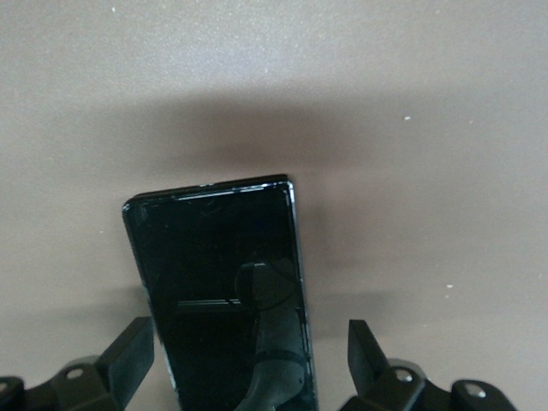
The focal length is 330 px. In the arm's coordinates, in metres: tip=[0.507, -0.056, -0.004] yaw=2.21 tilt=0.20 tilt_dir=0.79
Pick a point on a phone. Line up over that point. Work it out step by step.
Phone: pixel (223, 292)
Spot straight below the gripper: (254, 327)
Gap right in the picture ≈ -0.013 m
Gap up in the picture ≈ 0.025 m
Picture right, in the arm's axes = (cos(yaw), sin(yaw)) = (cos(2.21), sin(2.21)) = (-0.597, 0.803)
Picture up, in the arm's axes = (-sin(yaw), cos(yaw)) = (-0.803, -0.597)
Move = gap right × picture right + gap up × picture up = -0.013 × (-0.597, 0.803) + 0.025 × (-0.803, -0.597) = (-0.012, -0.025) m
Target = tip + move = (0.507, -0.056) + (-0.012, -0.025) = (0.495, -0.081) m
Distance to move = √((-0.012)² + (-0.025)²) = 0.028 m
Lined up before moving (within 0.02 m)? 0.028 ≥ 0.02, so no
